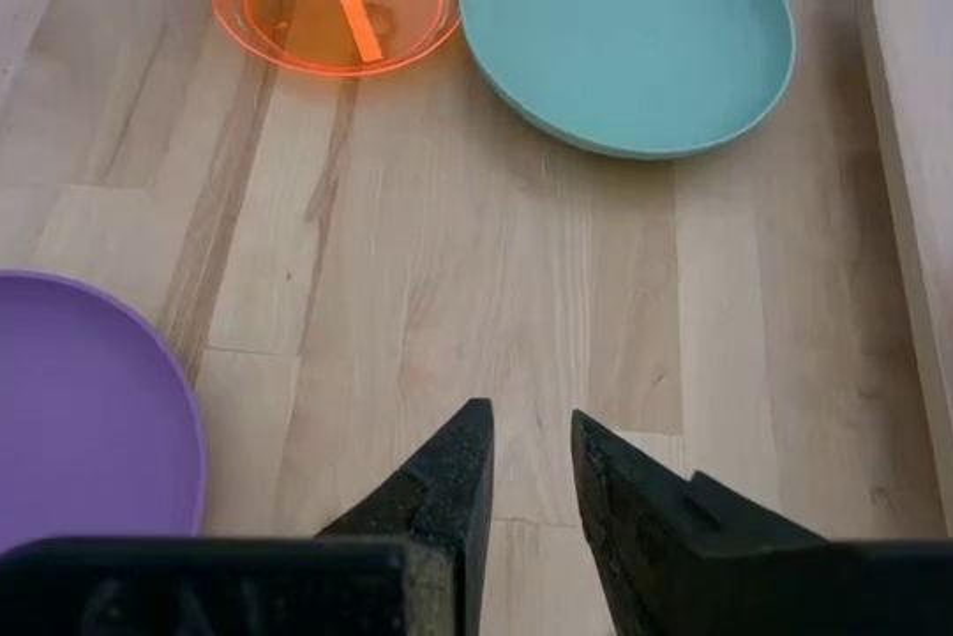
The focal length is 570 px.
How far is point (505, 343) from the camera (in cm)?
28.4
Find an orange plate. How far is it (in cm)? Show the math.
Pixel: (334, 37)
Endpoints: (237, 38), (445, 38)
Apparent span = 445 - 237 = 208 px
Actual span ≈ 12.3 cm
Depth = focal length · actual span / apparent span = 570 · 12.3 / 208 = 33.7 cm
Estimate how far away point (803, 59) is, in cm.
36.6
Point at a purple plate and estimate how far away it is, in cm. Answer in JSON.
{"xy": [52, 431], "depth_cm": 24.9}
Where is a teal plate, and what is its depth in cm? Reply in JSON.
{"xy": [645, 78], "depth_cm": 34.2}
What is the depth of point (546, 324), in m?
0.29
